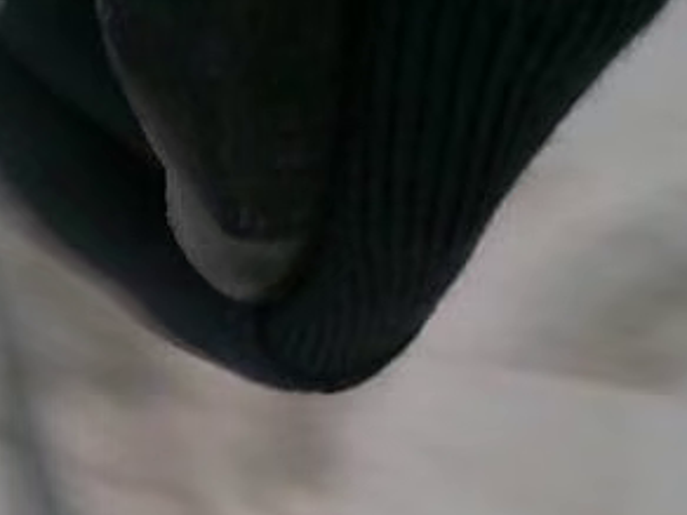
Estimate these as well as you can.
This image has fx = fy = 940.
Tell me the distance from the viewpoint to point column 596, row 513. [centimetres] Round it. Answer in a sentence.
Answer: Relative to the camera, point column 596, row 513 sits at a depth of 82 cm.
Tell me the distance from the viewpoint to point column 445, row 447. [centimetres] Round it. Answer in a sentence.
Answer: Relative to the camera, point column 445, row 447 sits at a depth of 78 cm.
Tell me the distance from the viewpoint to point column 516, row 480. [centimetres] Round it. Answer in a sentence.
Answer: Relative to the camera, point column 516, row 480 sits at a depth of 80 cm.
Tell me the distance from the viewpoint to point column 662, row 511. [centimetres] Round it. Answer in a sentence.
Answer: Relative to the camera, point column 662, row 511 sits at a depth of 83 cm.
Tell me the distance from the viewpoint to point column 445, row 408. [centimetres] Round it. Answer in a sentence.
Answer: Relative to the camera, point column 445, row 408 sits at a depth of 77 cm.
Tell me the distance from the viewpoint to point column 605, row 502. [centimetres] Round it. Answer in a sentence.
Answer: Relative to the camera, point column 605, row 502 sits at a depth of 82 cm.
